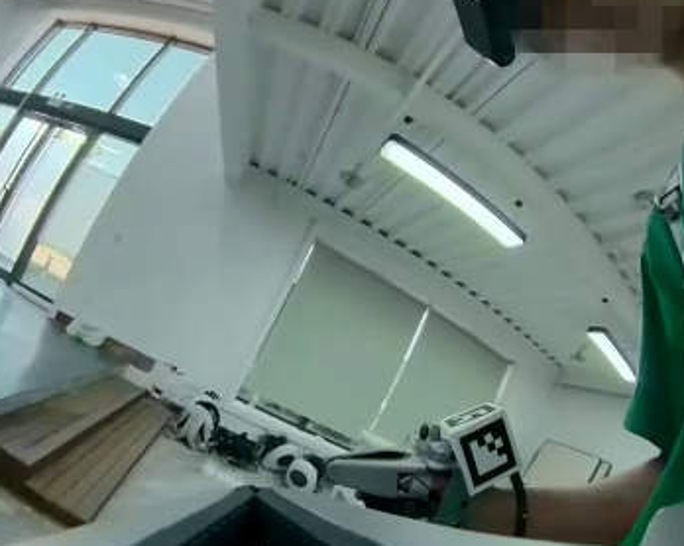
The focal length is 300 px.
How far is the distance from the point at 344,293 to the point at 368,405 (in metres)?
1.415

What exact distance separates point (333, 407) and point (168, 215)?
9.736 ft

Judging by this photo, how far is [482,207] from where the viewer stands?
1994 millimetres

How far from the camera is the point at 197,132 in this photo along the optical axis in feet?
10.690

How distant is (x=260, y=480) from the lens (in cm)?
212.2

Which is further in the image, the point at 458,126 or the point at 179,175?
the point at 179,175

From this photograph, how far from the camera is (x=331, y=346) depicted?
11.352 ft

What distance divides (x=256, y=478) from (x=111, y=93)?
17.411 ft

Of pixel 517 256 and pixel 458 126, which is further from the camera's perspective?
pixel 517 256

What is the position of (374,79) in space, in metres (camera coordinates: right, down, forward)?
(0.227, -1.097, 1.666)

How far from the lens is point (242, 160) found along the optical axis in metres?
2.999

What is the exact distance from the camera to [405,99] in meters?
1.665

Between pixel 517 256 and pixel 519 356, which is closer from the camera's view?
pixel 517 256

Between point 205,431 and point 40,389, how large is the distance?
137.3 cm

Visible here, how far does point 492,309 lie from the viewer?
13.425 feet

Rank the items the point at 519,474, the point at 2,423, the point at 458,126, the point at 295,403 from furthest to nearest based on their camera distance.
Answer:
the point at 295,403 > the point at 458,126 > the point at 2,423 > the point at 519,474

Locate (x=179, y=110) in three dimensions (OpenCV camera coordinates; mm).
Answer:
(-1842, -2123, 3245)

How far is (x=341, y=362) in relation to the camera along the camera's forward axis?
3.472m

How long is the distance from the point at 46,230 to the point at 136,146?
1641mm

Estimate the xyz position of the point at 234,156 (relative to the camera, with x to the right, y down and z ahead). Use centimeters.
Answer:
(-99.2, -119.5, 282.0)

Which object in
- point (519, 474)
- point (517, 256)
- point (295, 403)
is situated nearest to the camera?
point (519, 474)

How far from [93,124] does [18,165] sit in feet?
4.128

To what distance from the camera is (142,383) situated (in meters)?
2.366
